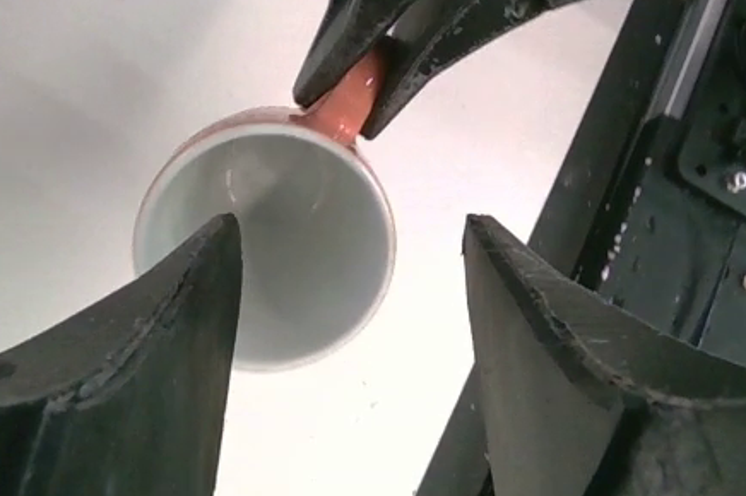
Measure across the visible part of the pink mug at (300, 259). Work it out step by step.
Physical span ≈ 6.7 cm
Edge pixels: (236, 115), (339, 345)
Apparent span = √((339 − 236)² + (345 − 115)²) = 252 px
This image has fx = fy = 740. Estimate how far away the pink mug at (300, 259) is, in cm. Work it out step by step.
Distance = focal length × physical span / apparent span = 740 × 6.7 / 252 = 19.7 cm
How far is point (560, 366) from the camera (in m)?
0.075
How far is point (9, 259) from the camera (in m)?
0.313
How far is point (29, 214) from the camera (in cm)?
31.9
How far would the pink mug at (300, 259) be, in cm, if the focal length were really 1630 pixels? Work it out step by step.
Distance = focal length × physical span / apparent span = 1630 × 6.7 / 252 = 43.3 cm
